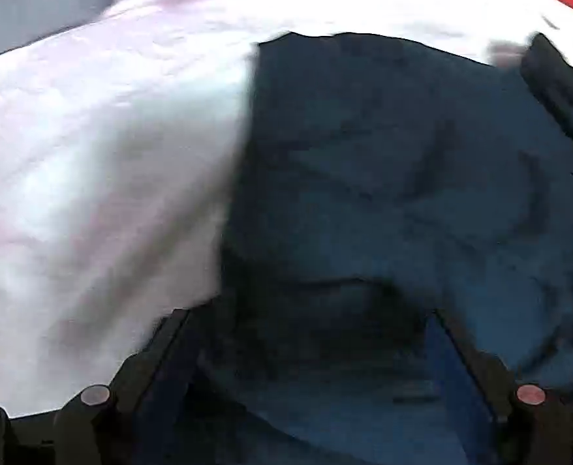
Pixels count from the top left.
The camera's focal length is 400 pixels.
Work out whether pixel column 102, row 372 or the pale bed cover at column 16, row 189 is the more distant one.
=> pale bed cover at column 16, row 189
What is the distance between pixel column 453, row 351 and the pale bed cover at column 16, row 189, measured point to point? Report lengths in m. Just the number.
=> 0.234
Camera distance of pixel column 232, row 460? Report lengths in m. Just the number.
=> 0.134
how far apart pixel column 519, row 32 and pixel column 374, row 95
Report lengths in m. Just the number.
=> 0.239
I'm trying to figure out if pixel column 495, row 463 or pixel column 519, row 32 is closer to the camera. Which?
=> pixel column 495, row 463
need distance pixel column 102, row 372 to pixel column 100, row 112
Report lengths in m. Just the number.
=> 0.158
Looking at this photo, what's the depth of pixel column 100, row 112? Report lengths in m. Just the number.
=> 0.228
